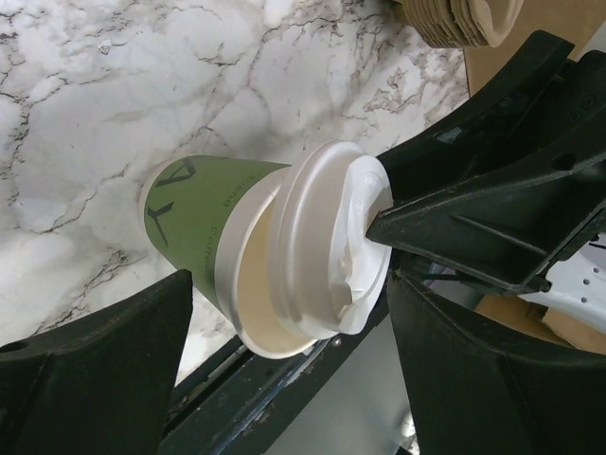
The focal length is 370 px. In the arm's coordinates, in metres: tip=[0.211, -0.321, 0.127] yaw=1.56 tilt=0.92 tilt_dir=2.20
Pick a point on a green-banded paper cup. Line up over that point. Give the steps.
Green-banded paper cup: at (204, 223)
Going straight down, the gripper lands at: (289, 278)
Error right in the image: about -0.013 m
Error up in the image: about 0.018 m
Image right, in the arm's axes = (cos(yaw), sin(yaw)) = (cos(1.56), sin(1.56)) = (0.011, 1.000)
Image up, in the arm's axes = (-sin(yaw), cos(yaw)) = (-1.000, 0.011)
Move = error right * image right + error up * image up = -0.013 * (0.011, 1.000) + 0.018 * (-1.000, 0.011) = (-0.018, -0.013) m
New position = tip + move = (0.211, -0.321) + (-0.018, -0.013) = (0.193, -0.334) m
Length of the move = sqrt((-0.018)^2 + (-0.013)^2) = 0.022 m
Lined up before the move (within 0.02 m)? 0.022 >= 0.02, so no
